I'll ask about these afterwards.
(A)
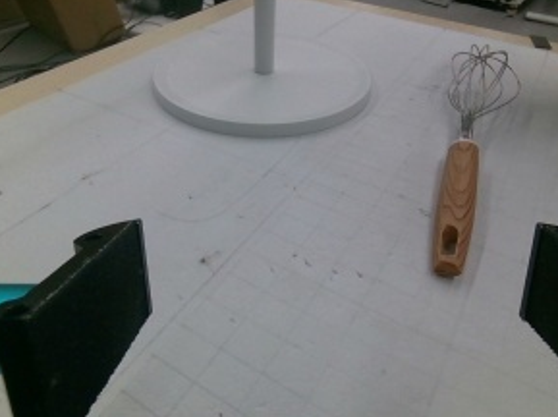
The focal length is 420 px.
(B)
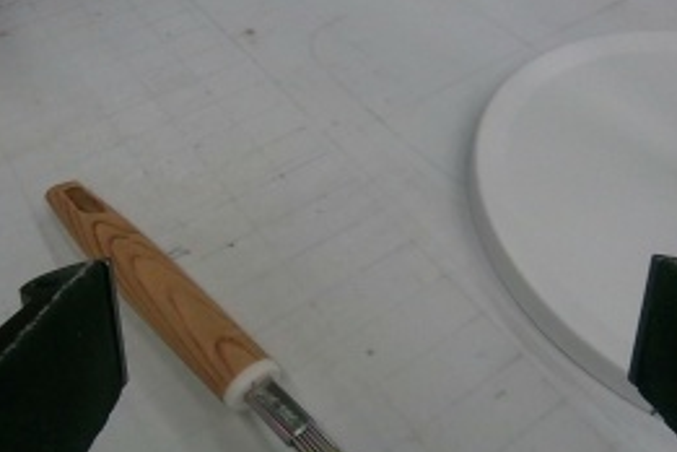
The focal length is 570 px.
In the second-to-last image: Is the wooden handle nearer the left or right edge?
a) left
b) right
b
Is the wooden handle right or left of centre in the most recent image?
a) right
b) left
b
